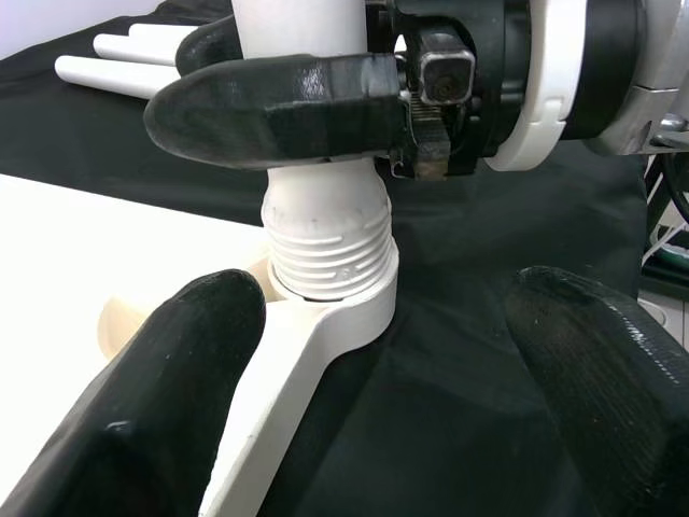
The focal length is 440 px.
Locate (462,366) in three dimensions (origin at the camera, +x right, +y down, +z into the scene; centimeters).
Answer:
(4.5, 4.5, 17.5)

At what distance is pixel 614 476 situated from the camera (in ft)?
0.206

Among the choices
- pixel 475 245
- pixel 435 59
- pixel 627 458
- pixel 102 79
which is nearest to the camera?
pixel 627 458

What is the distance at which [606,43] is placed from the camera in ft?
0.328

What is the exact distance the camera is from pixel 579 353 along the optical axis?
0.236 ft

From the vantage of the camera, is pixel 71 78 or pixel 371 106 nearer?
pixel 371 106

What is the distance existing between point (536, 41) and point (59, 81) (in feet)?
1.337

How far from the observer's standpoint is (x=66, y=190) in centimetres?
24.1

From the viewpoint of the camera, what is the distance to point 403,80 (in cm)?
10.3

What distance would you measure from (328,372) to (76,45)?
17.58 inches

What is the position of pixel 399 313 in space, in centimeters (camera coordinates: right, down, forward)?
(2.2, 2.6, 19.4)

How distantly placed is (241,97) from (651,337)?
85mm

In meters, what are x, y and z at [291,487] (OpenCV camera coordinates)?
(-0.020, 0.079, 0.148)

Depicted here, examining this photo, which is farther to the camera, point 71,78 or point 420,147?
point 71,78

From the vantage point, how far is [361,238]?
16.2 cm

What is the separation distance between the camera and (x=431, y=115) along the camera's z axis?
0.347 feet

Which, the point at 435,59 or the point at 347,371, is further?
the point at 347,371

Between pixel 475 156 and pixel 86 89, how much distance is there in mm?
358

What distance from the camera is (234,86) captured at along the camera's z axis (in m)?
0.093

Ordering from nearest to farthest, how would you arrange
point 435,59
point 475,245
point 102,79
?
point 435,59 < point 475,245 < point 102,79

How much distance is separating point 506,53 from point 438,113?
20 millimetres

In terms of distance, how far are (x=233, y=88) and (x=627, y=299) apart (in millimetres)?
84

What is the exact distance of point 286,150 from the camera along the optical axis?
0.320 ft
